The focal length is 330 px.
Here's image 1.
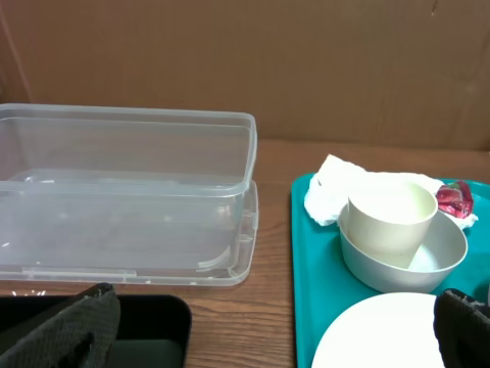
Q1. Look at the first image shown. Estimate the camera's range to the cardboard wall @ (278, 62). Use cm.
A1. 55

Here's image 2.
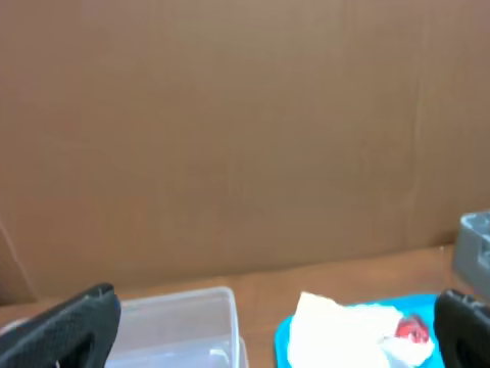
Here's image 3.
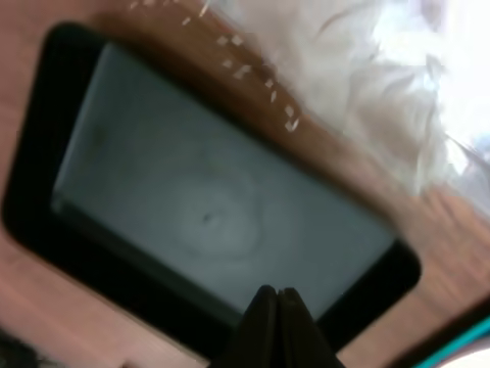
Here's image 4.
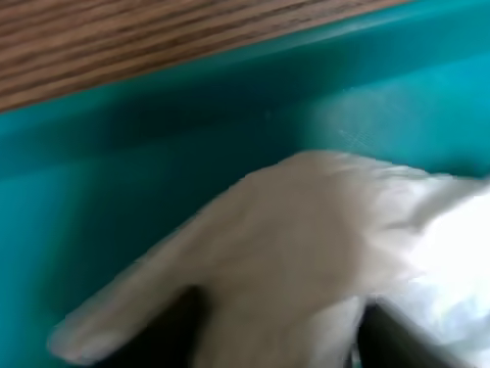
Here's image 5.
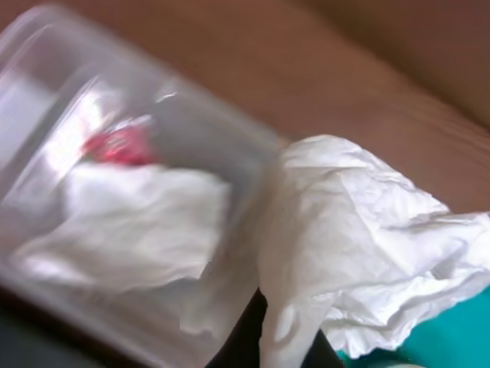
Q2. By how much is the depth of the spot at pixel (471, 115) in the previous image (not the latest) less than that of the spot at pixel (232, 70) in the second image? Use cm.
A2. 46

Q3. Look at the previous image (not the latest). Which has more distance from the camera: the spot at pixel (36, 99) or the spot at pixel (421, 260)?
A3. spot at pixel (36, 99)

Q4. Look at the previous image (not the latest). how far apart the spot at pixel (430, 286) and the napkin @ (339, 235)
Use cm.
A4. 3

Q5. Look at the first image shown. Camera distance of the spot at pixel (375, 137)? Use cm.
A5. 60

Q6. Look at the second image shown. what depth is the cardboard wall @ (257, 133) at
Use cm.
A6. 59

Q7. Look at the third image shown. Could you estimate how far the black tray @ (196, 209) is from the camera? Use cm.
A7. 27

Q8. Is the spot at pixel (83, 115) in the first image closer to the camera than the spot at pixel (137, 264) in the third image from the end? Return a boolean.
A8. False

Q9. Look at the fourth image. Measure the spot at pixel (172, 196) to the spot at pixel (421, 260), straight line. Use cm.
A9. 7

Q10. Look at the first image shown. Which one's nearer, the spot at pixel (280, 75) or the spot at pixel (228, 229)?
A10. spot at pixel (228, 229)

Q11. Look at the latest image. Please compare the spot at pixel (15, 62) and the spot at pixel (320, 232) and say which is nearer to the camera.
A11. spot at pixel (320, 232)

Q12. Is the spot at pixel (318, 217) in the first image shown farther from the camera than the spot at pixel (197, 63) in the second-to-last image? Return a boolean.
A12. True

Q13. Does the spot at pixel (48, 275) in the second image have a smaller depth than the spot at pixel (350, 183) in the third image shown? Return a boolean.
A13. False

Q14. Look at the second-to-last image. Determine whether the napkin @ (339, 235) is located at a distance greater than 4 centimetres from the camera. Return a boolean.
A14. True

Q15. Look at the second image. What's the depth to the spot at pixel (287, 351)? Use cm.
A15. 47

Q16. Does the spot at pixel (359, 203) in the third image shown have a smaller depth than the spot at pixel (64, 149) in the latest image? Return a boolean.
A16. True

